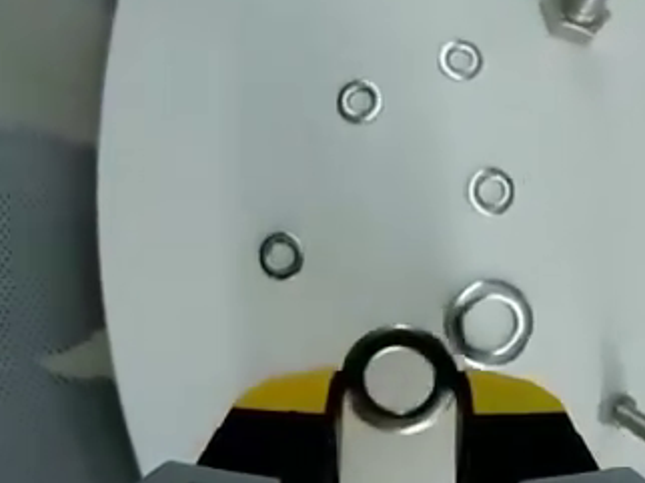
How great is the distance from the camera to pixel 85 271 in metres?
0.206

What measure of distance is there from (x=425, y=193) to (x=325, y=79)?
6.7cm

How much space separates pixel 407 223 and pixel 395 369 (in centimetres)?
6.0

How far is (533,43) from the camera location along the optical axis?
0.160 m

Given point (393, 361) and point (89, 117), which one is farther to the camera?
point (89, 117)

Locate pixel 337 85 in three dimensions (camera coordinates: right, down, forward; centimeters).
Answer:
(0.6, -6.8, 17.6)

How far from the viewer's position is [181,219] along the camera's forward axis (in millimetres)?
187

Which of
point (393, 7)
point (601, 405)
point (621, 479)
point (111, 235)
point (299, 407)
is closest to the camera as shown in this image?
point (621, 479)

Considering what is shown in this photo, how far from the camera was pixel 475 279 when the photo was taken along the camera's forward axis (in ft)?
0.527

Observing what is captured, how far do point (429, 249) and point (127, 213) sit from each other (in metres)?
0.142

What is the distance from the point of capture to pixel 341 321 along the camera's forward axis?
170mm

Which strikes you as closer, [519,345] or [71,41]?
[519,345]

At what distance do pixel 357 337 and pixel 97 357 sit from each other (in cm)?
14.5

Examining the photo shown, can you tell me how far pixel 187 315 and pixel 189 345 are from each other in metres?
0.014

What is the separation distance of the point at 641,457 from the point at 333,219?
18.5 centimetres

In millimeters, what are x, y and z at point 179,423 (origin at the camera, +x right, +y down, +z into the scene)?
(-70, 88, 182)

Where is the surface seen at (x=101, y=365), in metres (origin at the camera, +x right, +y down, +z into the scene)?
(-0.122, 0.070, 0.204)

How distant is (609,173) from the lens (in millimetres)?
151

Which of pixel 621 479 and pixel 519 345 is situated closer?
pixel 621 479

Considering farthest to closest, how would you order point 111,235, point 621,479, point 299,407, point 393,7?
point 111,235, point 393,7, point 299,407, point 621,479

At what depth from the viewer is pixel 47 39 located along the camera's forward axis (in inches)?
7.57

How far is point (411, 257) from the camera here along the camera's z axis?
0.166m

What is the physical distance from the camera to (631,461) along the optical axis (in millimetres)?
140
